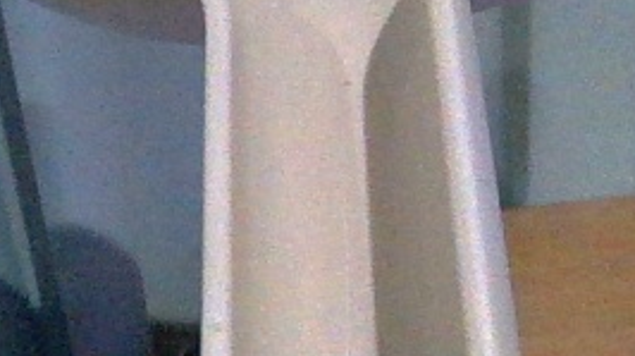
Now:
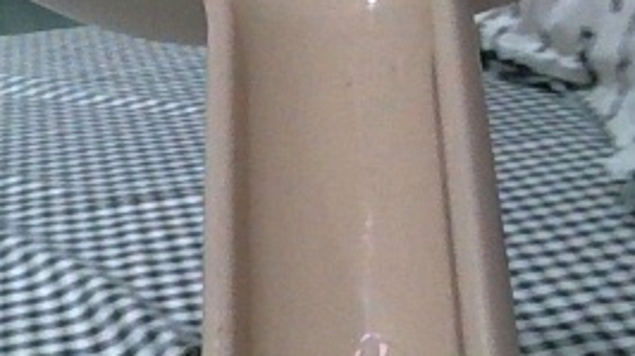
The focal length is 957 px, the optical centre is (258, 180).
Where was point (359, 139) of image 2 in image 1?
moved
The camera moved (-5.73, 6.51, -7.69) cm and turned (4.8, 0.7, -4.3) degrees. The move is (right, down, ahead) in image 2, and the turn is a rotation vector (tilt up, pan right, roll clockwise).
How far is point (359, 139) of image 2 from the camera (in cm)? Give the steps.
In image 1: it moved, so can't triangulate
Depth ≈ 10.3 cm
